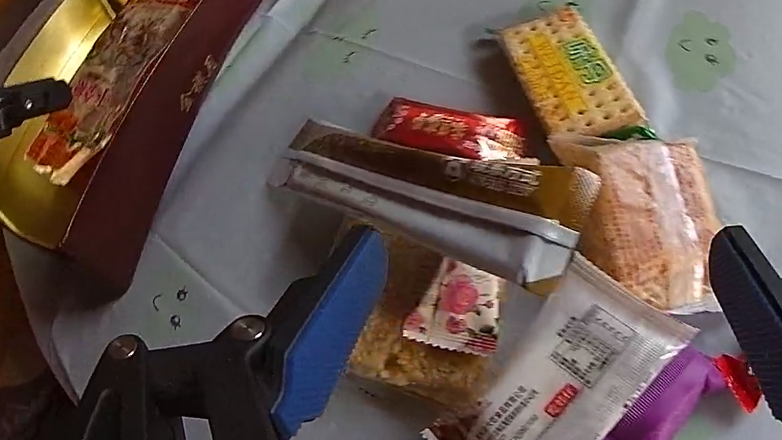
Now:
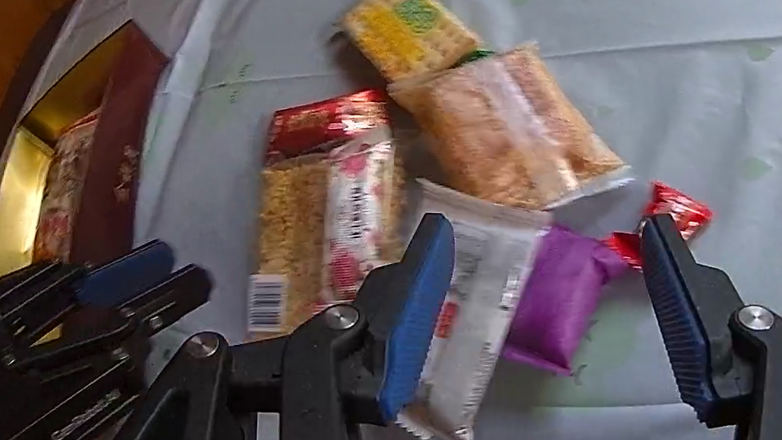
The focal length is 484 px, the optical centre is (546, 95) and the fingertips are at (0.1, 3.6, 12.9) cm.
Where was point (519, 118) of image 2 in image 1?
[675, 217]
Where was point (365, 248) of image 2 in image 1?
[490, 285]
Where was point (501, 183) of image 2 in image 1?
[642, 277]
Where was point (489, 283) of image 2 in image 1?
[620, 379]
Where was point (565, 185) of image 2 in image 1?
[692, 294]
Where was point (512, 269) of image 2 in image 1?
[645, 372]
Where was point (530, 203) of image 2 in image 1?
[658, 303]
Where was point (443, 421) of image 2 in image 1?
out of view
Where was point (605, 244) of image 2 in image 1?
[715, 364]
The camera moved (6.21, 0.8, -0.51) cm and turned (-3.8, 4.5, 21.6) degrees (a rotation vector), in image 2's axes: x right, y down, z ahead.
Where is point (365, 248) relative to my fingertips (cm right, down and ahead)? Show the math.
In image 1: (490, 285)
Lens distortion: too large to triangulate
Depth by eye ≈ 16.9 cm
Right of the camera ≈ -6.9 cm
Down from the camera ≈ 5.9 cm
Offset = (right, down, depth) - fingertips = (-6.9, 5.9, 16.9) - (0.1, 3.6, 12.9) = (-7.0, 2.3, 4.0) cm
Between the fingers? no
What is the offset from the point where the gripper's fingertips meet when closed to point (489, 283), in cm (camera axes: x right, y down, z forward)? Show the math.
In image 1: (620, 379)
Lens distortion: too large to triangulate
Depth by eye ≈ 14.9 cm
Right of the camera ≈ -1.9 cm
Down from the camera ≈ 6.2 cm
Offset = (right, down, depth) - fingertips = (-1.9, 6.2, 14.9) - (0.1, 3.6, 12.9) = (-2.0, 2.6, 2.0) cm
Between the fingers? no
